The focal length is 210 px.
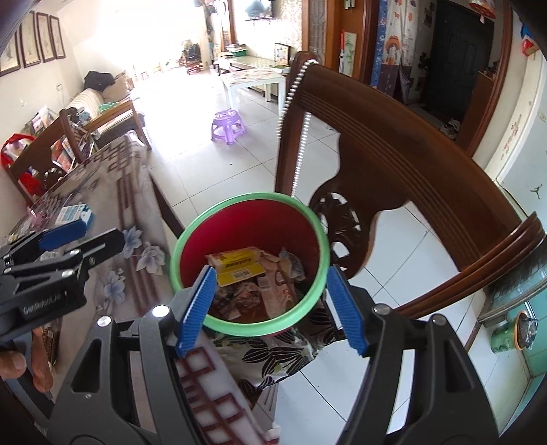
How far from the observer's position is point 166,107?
2477 mm

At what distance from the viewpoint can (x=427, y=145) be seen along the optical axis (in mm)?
163

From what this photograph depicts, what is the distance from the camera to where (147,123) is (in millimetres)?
2216

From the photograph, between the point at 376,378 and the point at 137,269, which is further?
the point at 137,269

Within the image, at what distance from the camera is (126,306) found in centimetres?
23.6

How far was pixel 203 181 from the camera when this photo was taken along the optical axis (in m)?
1.46

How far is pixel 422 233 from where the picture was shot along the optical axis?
3.693 ft

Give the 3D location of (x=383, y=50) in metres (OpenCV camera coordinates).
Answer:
(1.080, -1.591, 1.346)

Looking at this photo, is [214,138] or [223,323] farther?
[214,138]

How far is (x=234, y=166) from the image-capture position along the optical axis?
5.080 ft

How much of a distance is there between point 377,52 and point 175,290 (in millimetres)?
2233

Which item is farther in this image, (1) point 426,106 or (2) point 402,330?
(1) point 426,106

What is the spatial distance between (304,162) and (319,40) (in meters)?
1.41

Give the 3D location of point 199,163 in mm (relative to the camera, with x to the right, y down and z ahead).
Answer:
(-586, -415, 1598)

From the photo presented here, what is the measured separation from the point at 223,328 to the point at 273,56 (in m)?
3.13

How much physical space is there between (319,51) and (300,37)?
0.39 m

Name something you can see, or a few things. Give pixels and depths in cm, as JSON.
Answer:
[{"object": "flattened yellow cardboard box", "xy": [236, 265], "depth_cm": 41.4}]

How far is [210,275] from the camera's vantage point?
108 mm
